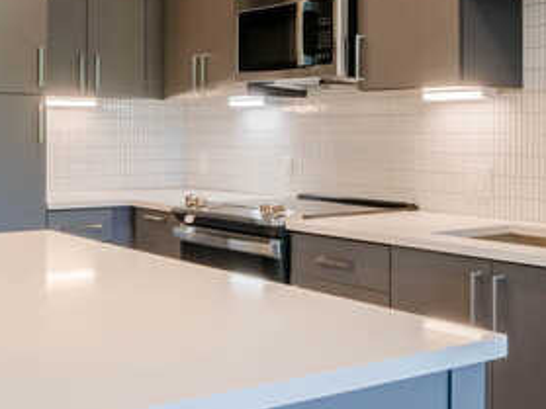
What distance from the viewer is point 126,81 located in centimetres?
442

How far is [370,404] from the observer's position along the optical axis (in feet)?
3.75

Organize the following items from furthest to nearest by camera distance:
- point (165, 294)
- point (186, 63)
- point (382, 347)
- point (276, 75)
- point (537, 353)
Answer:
point (186, 63)
point (276, 75)
point (537, 353)
point (165, 294)
point (382, 347)

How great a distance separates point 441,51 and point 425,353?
197 centimetres

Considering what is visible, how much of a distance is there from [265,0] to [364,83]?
25.4 inches

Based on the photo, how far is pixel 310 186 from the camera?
407 cm

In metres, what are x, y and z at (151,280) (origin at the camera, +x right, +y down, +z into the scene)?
(-0.24, 0.15, 1.80)

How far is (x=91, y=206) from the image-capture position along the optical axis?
4057 mm

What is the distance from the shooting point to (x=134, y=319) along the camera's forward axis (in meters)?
1.42

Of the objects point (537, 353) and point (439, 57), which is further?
point (439, 57)

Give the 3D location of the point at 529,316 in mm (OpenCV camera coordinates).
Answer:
(687, 298, 2369)

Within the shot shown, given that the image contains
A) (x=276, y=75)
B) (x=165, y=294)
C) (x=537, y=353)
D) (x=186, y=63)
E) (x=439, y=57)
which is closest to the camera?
(x=165, y=294)

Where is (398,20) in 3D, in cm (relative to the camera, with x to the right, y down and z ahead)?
(45, -65, 314)

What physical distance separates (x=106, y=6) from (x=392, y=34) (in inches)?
68.5

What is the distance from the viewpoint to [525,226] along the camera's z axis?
2976mm

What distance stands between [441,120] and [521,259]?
115 centimetres

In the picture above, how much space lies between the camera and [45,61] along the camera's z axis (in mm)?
3913

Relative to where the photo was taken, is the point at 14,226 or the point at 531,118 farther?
the point at 14,226

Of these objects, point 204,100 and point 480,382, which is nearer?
point 480,382

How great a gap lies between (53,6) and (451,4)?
2.08m

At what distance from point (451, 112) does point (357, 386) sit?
241cm

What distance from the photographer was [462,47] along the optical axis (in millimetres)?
2915

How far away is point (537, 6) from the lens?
304 centimetres
